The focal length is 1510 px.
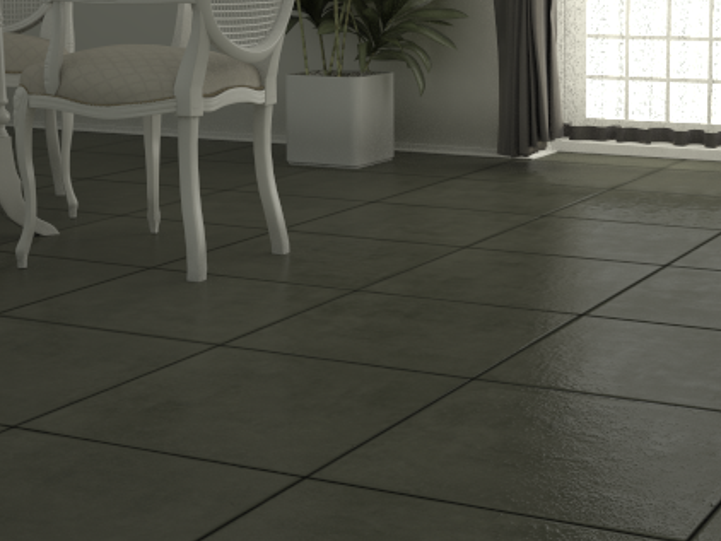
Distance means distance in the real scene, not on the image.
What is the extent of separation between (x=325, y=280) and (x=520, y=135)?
2.06 meters

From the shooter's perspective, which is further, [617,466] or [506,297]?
[506,297]

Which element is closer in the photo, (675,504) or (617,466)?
(675,504)

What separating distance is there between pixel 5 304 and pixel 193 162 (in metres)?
0.57

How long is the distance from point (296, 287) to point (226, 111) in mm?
3133

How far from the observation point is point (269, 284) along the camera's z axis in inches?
149

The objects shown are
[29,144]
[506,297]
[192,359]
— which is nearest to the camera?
[192,359]

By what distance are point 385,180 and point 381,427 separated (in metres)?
2.93

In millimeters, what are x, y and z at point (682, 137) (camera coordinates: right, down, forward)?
(1221, -503, 5636)

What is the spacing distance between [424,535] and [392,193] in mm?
3102

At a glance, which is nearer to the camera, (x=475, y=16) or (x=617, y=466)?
(x=617, y=466)

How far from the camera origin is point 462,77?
6.15m

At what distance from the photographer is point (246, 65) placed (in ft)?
13.1

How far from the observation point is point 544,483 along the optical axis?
235 centimetres

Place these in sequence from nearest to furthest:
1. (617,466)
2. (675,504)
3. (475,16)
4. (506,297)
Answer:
1. (675,504)
2. (617,466)
3. (506,297)
4. (475,16)

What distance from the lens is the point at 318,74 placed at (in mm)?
6028

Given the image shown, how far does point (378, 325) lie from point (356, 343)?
6.6 inches

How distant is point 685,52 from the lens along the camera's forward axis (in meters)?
5.57

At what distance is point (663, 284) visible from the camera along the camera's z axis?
3729 millimetres

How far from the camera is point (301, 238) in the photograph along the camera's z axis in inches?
173

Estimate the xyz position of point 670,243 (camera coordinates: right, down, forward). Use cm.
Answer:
(88, -8, 426)

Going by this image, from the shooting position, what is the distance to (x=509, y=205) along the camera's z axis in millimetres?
4924

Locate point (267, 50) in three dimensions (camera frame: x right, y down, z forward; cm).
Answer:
(-24, -57, 391)
